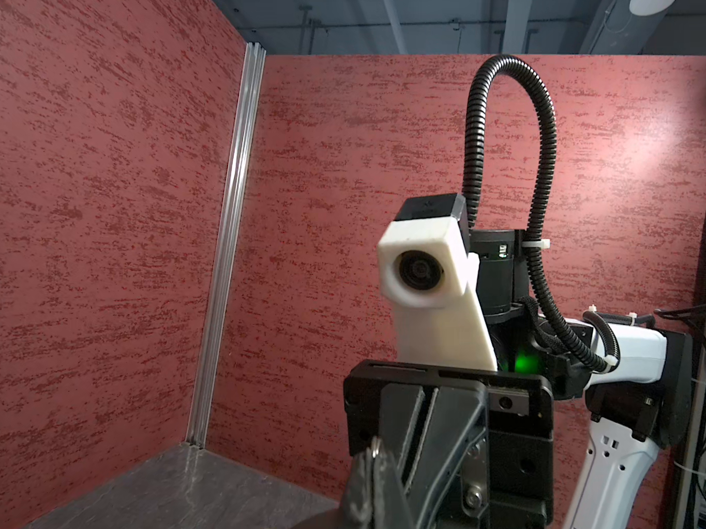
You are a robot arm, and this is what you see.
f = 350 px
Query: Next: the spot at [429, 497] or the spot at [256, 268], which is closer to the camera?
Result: the spot at [429, 497]
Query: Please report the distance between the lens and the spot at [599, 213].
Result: 0.660 m
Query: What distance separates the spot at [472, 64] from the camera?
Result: 0.754 m
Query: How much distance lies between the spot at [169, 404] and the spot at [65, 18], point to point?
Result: 0.703 m
